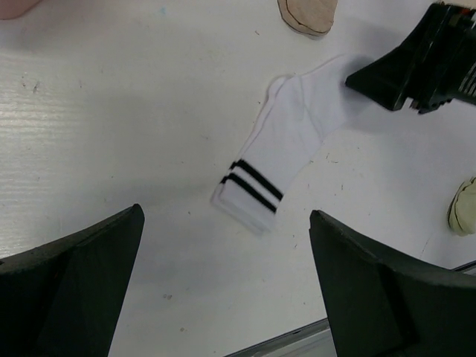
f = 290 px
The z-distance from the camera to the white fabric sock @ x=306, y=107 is 14.1 inches.
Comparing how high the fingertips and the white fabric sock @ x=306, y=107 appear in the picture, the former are lower.
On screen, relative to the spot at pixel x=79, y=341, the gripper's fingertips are higher.
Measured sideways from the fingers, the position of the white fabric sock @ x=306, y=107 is 3.5 inches to the right.
